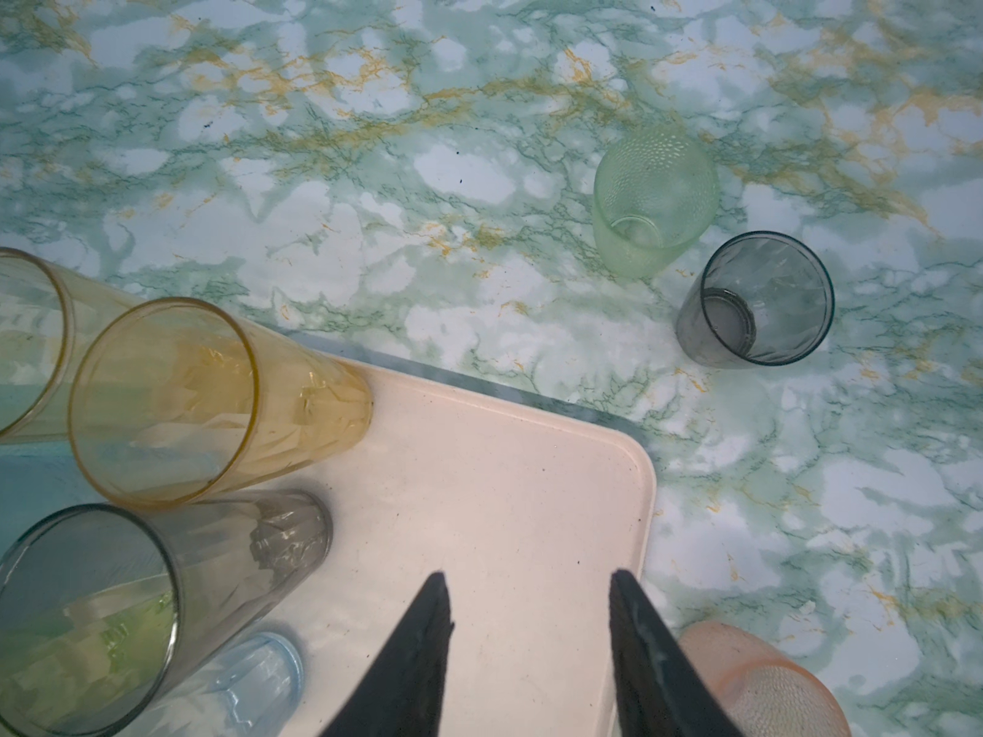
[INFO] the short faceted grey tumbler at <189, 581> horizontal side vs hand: Left
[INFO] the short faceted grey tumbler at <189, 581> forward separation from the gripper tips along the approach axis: 5.0 centimeters
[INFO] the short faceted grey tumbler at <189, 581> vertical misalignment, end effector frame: 6.3 centimeters down
